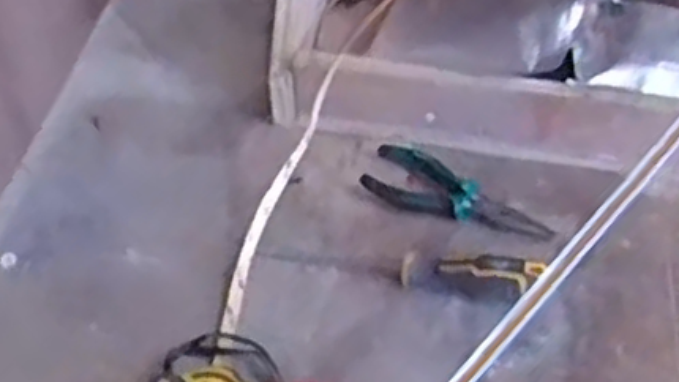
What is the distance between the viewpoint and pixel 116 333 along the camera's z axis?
733 mm

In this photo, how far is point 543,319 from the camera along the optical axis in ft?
2.409

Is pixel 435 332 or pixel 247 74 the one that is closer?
pixel 435 332

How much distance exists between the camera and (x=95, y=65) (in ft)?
3.013

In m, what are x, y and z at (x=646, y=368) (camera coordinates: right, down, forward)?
(0.212, 0.123, 0.693)

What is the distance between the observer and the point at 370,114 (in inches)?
32.98

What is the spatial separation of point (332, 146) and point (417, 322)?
189 mm

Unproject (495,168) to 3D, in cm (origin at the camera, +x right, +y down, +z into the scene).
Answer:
(13.0, -1.9, 84.6)

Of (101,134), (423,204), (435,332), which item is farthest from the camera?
(101,134)

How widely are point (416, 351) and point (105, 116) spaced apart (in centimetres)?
35.9

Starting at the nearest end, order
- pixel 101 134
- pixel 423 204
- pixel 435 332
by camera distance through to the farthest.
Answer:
pixel 435 332
pixel 423 204
pixel 101 134

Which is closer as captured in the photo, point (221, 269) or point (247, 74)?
point (221, 269)

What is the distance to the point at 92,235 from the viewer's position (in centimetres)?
79.4

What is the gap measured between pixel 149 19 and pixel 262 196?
0.819 ft

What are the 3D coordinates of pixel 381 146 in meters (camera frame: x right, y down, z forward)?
(0.034, -0.036, 0.832)

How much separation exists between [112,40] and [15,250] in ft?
0.803

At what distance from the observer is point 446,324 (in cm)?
71.7

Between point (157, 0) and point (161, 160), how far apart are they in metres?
0.183

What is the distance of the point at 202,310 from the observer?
0.738 metres

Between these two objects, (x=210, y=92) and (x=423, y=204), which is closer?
(x=423, y=204)

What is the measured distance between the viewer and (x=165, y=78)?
3.002 ft

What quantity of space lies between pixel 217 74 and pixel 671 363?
464 millimetres

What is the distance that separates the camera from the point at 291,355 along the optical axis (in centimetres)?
71.2
